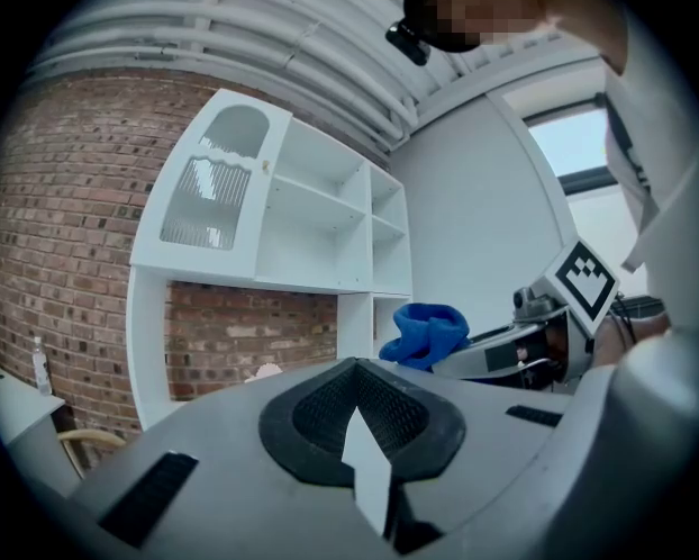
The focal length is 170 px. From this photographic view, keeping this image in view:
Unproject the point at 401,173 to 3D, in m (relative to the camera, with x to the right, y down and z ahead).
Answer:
(0.459, -0.937, 1.312)

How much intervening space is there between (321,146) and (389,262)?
2.145 ft

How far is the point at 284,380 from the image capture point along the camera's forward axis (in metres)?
0.076

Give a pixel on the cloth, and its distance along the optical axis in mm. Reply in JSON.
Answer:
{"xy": [426, 331], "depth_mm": 129}

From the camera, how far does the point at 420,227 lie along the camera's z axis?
3.784ft

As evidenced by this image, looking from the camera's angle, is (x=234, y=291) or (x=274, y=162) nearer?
(x=274, y=162)

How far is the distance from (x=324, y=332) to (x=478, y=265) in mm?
941

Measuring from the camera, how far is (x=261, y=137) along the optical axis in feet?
1.305

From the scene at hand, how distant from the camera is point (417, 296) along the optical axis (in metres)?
1.131

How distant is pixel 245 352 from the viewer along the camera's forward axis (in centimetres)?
59.6

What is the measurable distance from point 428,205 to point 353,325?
1.022 meters

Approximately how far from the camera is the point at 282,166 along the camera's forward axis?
674mm

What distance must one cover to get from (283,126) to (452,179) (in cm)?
110.3

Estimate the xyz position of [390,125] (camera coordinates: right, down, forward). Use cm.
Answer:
(30.0, -114.4, 97.2)

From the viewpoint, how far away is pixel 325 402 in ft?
0.239

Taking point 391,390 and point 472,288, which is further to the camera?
point 472,288

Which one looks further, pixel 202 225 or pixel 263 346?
pixel 263 346

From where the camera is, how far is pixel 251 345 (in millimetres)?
613
